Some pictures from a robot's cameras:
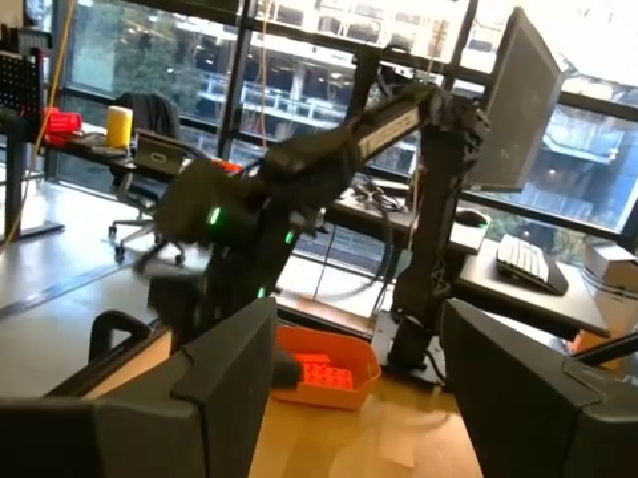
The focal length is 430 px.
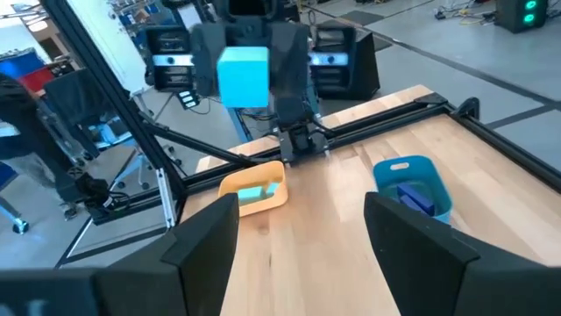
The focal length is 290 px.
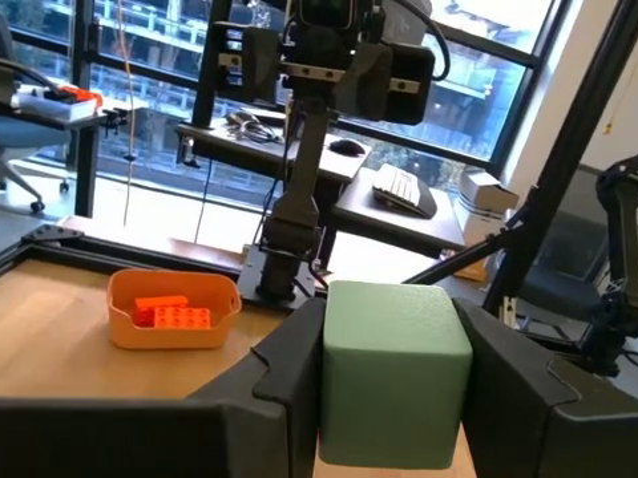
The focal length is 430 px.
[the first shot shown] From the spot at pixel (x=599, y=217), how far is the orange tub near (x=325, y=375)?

Best guess: 340 centimeters.

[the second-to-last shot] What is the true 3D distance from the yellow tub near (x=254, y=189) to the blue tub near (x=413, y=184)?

About 34 centimeters.

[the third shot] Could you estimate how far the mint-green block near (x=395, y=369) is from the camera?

Around 8 centimeters.

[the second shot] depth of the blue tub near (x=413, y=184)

Looks like 54 centimeters.

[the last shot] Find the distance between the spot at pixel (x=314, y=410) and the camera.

About 8 centimeters from the camera.

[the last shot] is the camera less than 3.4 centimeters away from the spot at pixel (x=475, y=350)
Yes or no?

no

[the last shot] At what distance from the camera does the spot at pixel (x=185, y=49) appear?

Estimated at 315 centimeters.

